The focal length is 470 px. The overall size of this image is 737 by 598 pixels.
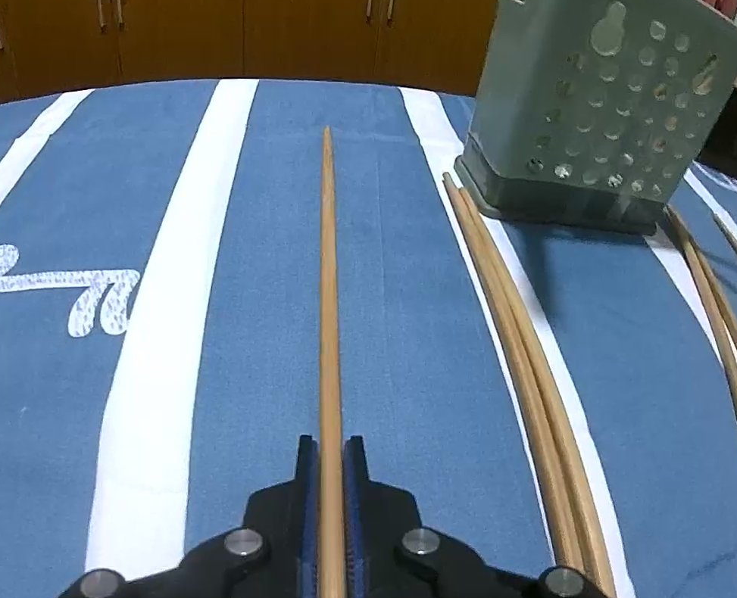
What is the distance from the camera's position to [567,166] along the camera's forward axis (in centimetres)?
20.7

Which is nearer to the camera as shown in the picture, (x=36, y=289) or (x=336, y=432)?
(x=336, y=432)

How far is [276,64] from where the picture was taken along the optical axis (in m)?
1.21

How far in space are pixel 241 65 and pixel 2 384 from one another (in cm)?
130.6

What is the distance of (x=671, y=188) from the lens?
0.23 m

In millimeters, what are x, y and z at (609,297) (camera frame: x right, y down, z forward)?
(112, -3, 196)

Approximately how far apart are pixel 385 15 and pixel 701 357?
49.49 inches

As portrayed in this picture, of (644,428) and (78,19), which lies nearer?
(644,428)

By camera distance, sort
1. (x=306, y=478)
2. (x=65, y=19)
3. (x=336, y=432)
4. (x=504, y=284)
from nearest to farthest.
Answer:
(x=306, y=478), (x=336, y=432), (x=504, y=284), (x=65, y=19)

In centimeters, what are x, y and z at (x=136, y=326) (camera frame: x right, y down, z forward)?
(-8.0, 0.8, 14.6)

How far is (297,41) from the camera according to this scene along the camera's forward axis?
116.3cm

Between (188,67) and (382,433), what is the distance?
4.471 ft

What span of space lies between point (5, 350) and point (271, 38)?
127.1cm

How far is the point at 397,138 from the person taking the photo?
0.874ft

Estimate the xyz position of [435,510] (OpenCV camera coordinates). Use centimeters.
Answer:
(1.9, 5.8, 11.9)

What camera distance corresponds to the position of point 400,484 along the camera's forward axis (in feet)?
0.40

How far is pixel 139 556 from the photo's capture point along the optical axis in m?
0.10

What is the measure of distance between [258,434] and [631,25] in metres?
0.21

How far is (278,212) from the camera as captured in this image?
0.658ft

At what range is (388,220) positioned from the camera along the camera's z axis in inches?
8.14

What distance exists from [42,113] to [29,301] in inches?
8.10

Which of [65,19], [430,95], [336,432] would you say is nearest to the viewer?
[336,432]

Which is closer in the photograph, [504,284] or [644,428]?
[644,428]
